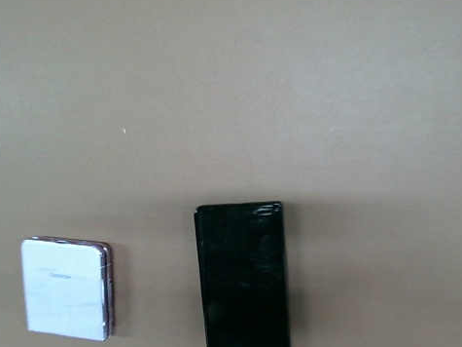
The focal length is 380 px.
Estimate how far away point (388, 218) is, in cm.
29.4
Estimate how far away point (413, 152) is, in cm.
28.3
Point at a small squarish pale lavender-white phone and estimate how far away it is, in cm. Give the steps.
Pixel: (66, 289)
Edge pixels: (67, 239), (67, 336)
Apparent size = 336 − 239 = 97 px
Real size ≈ 8.8 cm
Distance = focal length × real size ÷ apparent size = 380 × 8.8 ÷ 97 = 34.5 cm
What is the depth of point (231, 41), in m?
0.283
